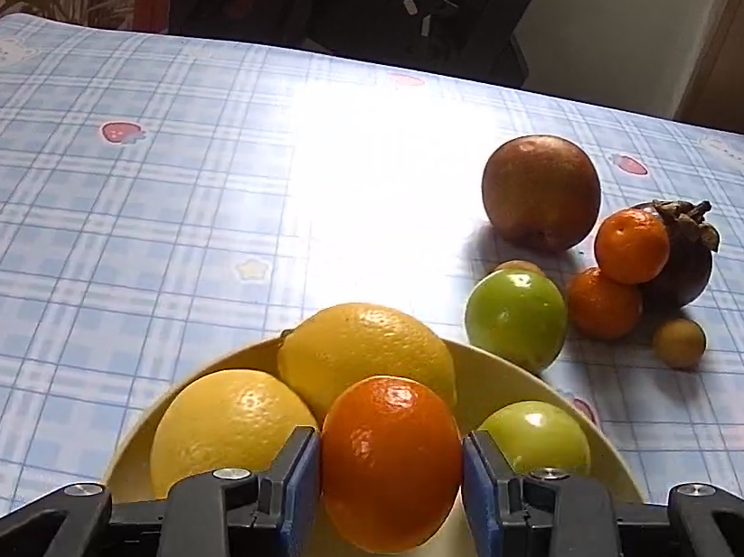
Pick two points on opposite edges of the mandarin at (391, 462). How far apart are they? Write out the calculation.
Physical size ≈ 3.9 cm
Opposite edges: (391, 376), (391, 553)
Size in pixels = 553 − 376 = 177 px
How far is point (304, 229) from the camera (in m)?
0.350
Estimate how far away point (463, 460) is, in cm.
14.3
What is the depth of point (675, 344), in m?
0.312
